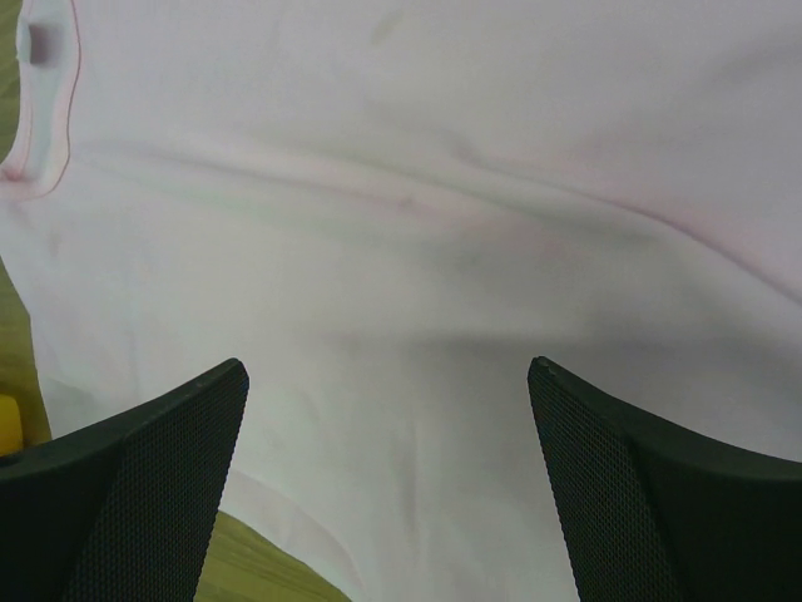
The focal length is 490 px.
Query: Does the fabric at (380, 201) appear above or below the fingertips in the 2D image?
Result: The fabric at (380, 201) appears above the fingertips in the 2D image.
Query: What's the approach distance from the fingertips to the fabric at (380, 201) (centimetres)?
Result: Looks like 8.4 centimetres.
